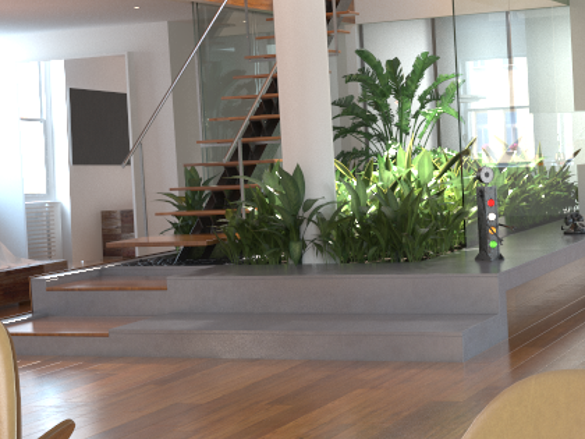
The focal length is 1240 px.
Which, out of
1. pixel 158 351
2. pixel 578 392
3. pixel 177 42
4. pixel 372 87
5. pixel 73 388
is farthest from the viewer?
pixel 177 42

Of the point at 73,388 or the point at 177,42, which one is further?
the point at 177,42

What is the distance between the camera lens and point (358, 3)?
12.2 m

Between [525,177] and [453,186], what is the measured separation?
95 centimetres

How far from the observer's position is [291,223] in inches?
304

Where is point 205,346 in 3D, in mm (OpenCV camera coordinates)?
(-460, 681, 6766)

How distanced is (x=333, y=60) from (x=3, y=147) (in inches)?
139

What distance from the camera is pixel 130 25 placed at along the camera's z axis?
1215 centimetres

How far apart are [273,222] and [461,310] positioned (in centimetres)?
171

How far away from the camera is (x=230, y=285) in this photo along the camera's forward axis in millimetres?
7360

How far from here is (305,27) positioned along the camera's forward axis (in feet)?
25.4

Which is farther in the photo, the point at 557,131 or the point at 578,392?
the point at 557,131

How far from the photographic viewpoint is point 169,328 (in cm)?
693

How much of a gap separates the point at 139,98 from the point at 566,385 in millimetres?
10489

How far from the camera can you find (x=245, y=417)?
5.22 meters

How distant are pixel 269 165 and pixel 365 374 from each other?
3619 millimetres

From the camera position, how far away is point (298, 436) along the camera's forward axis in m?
4.79

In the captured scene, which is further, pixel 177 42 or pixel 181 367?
pixel 177 42

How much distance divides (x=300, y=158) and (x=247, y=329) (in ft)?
4.96

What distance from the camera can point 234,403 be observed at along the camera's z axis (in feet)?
18.1

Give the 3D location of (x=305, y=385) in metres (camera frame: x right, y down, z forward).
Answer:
(0.06, 0.77, 5.80)

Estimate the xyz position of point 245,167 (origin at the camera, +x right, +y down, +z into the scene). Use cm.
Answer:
(-34, -38, 921)

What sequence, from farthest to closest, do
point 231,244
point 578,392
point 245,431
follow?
point 231,244
point 245,431
point 578,392
